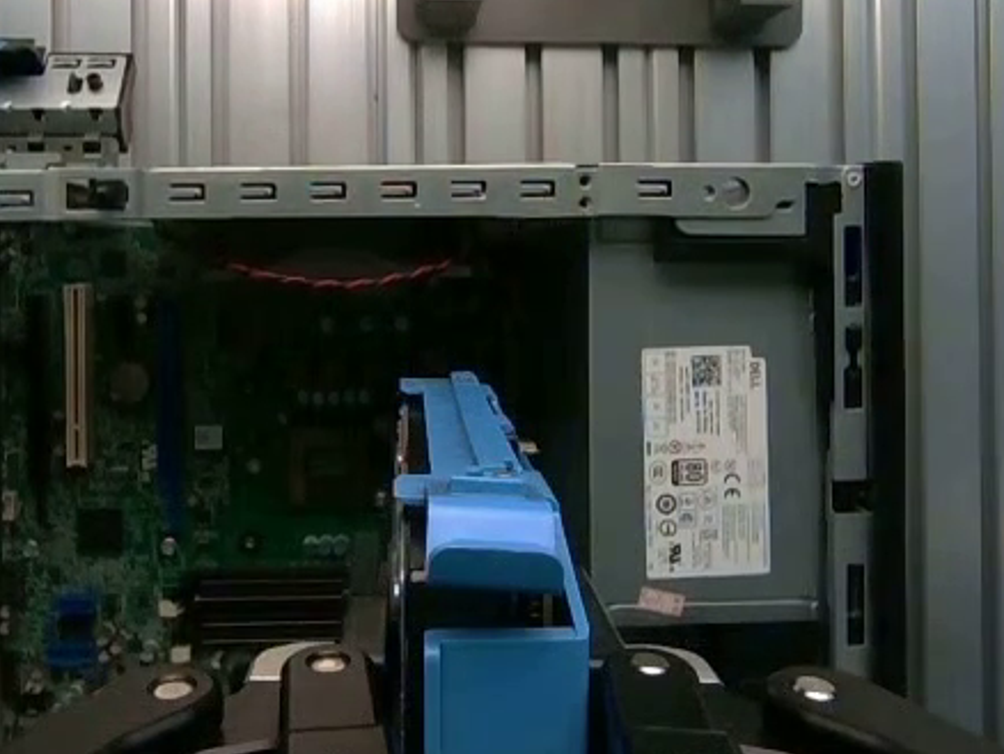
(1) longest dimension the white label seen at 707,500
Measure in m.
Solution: 0.077
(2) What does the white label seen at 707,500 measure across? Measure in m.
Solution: 0.042
